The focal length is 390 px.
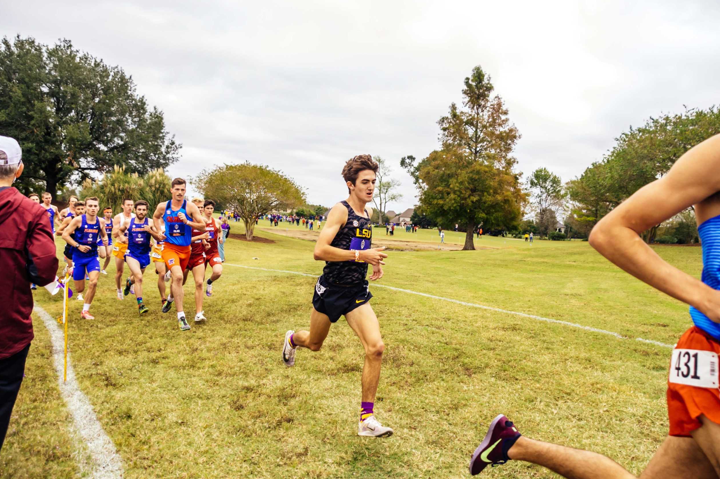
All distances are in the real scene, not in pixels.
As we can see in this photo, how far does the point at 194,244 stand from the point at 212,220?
275cm

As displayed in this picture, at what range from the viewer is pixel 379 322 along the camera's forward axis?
24.9 ft

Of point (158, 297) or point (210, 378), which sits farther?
point (158, 297)

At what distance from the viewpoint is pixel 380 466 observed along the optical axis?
3.15 metres

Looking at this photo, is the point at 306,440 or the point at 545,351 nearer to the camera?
the point at 306,440

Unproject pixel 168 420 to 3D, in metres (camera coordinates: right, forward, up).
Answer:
(-1.83, 3.76, -1.73)

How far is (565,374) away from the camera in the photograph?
16.6ft

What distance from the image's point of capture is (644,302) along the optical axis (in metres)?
10.3

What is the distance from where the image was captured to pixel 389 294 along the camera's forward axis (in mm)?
10252

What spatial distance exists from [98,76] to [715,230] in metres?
50.9

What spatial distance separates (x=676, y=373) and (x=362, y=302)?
9.05 feet

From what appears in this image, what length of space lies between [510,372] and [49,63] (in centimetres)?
5029

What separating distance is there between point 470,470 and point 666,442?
47.9 inches

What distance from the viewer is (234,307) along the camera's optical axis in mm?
8521

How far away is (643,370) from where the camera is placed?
5238 mm

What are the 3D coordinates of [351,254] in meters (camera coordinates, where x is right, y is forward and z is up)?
(-0.08, 3.79, -0.15)

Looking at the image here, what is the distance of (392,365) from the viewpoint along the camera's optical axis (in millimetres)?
5271

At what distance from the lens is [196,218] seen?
7.30 m

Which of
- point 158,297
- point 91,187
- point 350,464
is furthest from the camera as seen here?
point 91,187

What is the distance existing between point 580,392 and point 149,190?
88.4ft

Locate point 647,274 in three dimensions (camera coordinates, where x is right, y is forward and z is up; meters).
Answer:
(1.09, 1.49, -0.13)

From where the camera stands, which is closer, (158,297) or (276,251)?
(158,297)

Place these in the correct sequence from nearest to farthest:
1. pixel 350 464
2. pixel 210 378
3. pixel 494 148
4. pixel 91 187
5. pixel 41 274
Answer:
pixel 41 274
pixel 350 464
pixel 210 378
pixel 91 187
pixel 494 148
